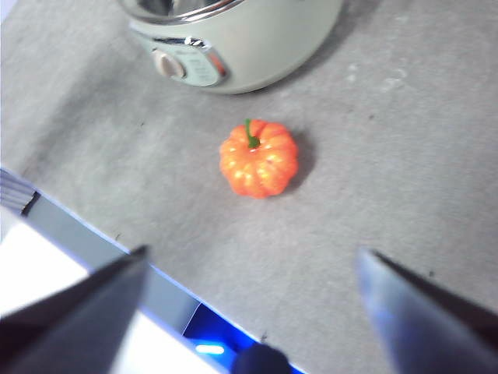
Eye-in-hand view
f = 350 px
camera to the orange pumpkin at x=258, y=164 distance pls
That's 0.343 meters.

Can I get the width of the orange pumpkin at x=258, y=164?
The orange pumpkin at x=258, y=164: about 0.078 meters.

